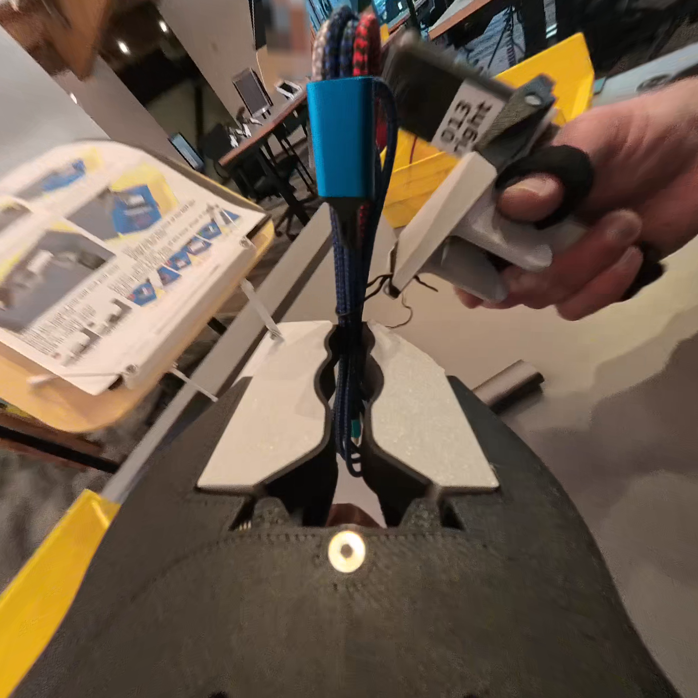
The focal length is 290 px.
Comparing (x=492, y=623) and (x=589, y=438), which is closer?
(x=492, y=623)

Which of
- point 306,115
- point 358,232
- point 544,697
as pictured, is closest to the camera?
point 544,697

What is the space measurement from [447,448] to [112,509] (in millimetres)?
415

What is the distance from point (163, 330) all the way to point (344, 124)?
0.998ft

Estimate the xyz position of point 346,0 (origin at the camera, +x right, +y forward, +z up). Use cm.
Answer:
(-3.4, 426.3, 507.7)

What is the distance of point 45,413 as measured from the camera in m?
0.28

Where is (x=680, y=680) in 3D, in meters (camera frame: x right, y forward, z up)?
(0.161, 0.142, -0.161)

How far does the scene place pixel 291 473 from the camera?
66 millimetres

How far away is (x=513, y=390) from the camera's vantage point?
0.25 metres

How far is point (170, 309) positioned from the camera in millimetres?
320

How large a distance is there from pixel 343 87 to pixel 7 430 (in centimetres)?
209.2

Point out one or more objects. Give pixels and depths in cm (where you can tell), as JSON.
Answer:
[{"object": "coiled braided USB cables", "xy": [349, 264]}, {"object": "blue metal plug housing", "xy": [340, 139], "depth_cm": 7.5}, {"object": "grey metal hub", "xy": [508, 381], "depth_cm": 25.5}, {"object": "grey table", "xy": [566, 358], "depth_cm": 25.8}, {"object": "stand", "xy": [113, 257], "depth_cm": 34.1}, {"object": "thin black twist tie", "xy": [383, 280]}]

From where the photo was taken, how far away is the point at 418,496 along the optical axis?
0.209 feet

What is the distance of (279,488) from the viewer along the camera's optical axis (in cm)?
6.5

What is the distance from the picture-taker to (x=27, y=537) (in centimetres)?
202.3

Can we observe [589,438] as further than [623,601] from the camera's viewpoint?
Yes

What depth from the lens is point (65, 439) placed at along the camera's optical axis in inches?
81.89

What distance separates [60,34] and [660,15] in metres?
7.44
